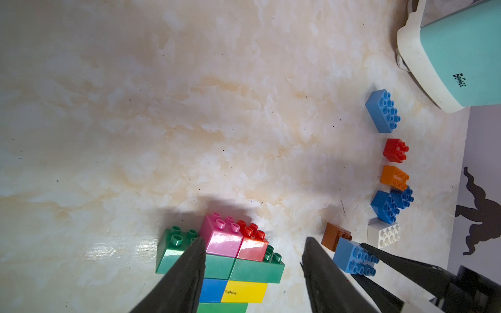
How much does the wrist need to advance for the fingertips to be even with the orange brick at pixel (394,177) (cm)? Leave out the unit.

19.3

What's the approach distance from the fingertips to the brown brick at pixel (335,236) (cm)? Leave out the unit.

10.9

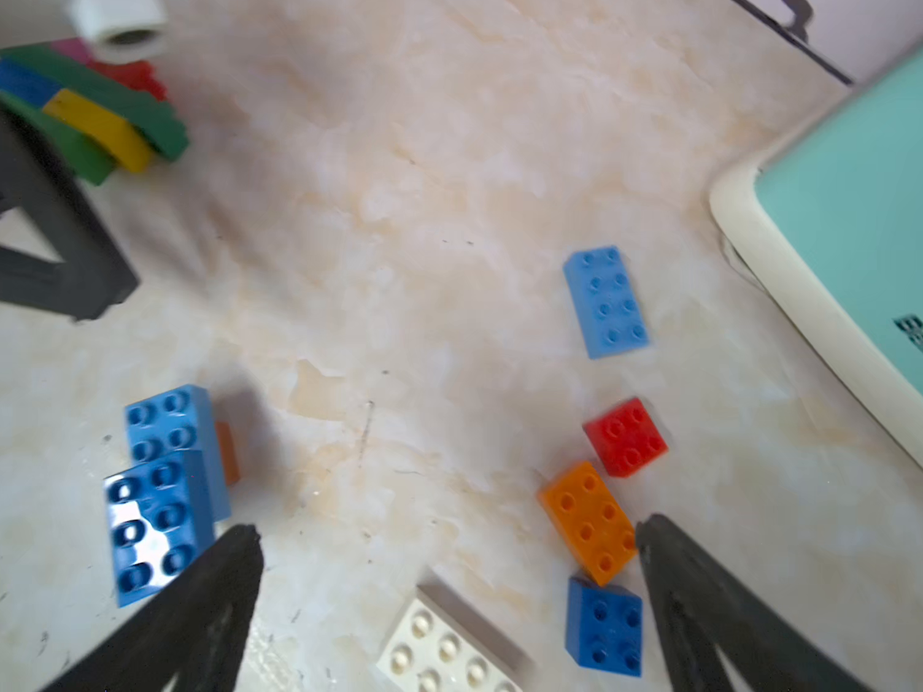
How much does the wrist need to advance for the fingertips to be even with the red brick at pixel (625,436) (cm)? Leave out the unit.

12.3

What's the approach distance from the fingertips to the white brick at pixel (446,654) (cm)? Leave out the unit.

4.7

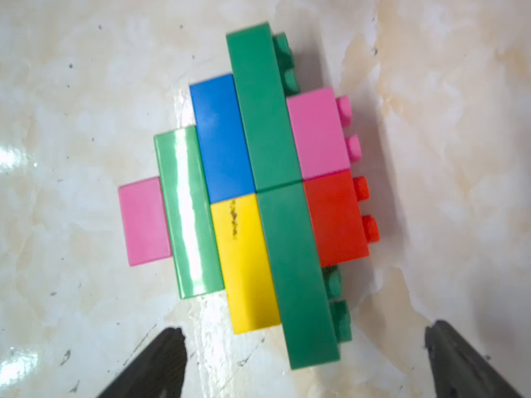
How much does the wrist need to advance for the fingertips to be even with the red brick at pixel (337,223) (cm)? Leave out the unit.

4.0

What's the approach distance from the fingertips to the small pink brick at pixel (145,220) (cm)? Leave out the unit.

4.6

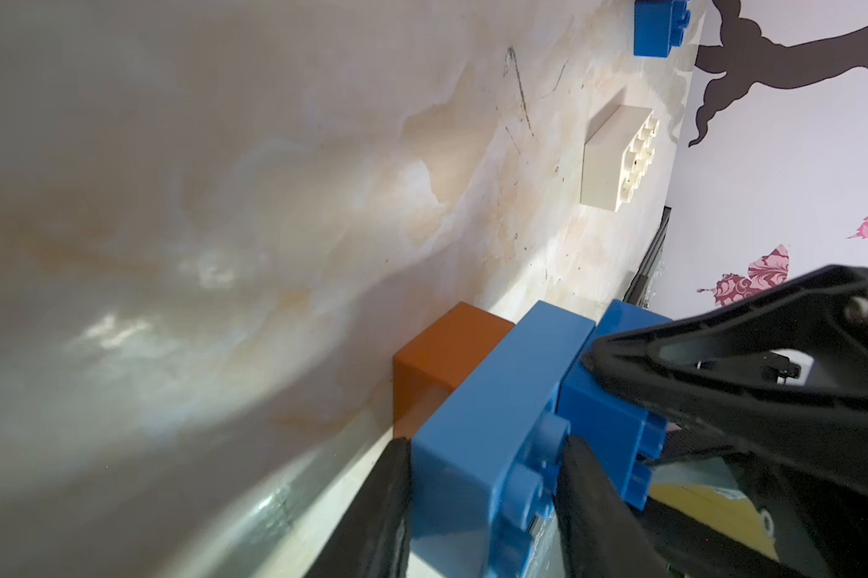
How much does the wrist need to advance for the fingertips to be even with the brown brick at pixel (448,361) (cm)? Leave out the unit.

1.4

